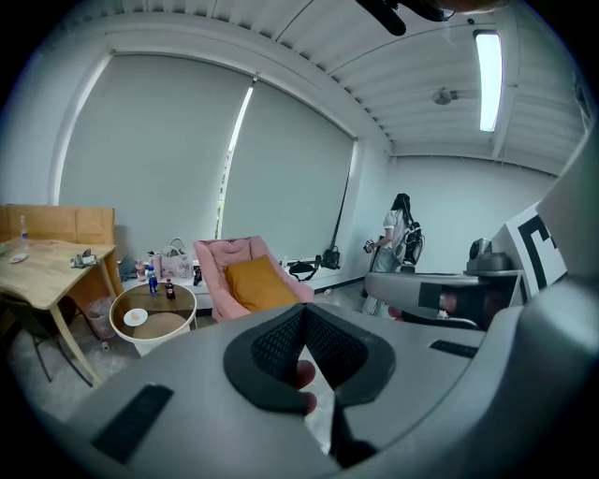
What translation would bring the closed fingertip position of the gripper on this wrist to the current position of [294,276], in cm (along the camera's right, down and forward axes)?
(-9.8, 44.2, 161.0)

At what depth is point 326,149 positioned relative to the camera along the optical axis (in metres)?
1.751

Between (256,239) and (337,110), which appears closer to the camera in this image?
(256,239)

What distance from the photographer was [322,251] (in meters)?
2.272

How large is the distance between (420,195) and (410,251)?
5.191 feet

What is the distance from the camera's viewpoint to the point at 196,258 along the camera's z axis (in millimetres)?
1259

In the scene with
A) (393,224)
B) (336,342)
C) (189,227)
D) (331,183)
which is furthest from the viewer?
(331,183)

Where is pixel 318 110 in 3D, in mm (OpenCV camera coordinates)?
(223, -1648, 1474)

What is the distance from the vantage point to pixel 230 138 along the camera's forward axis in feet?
3.596

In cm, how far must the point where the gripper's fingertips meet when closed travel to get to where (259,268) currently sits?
98.2

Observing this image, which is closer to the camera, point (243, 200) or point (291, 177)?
point (243, 200)

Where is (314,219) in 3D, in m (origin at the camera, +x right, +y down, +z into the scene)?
(0.188, -0.248, 1.972)

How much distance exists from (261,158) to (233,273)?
1.128 meters

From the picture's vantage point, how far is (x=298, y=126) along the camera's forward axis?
1.420 meters

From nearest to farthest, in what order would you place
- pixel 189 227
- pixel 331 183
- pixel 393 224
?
pixel 189 227, pixel 393 224, pixel 331 183

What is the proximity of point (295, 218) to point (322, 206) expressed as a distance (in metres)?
0.492

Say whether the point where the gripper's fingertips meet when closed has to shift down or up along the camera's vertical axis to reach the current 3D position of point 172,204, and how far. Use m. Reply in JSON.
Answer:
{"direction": "up", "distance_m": 0.339}

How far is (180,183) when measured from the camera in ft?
3.161

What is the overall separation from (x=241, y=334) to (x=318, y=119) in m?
2.200

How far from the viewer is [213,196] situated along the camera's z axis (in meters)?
1.183

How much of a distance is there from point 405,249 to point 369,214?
1.143 m

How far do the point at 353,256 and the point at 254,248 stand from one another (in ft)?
5.956

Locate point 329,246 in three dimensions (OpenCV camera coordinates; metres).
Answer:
(0.479, 0.163, 2.351)

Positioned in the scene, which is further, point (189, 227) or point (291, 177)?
point (291, 177)

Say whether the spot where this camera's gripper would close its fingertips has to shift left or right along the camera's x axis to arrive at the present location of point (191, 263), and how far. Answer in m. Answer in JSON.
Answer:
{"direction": "left", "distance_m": 1.016}

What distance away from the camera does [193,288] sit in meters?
1.037

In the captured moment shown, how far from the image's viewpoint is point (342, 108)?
1.472 metres
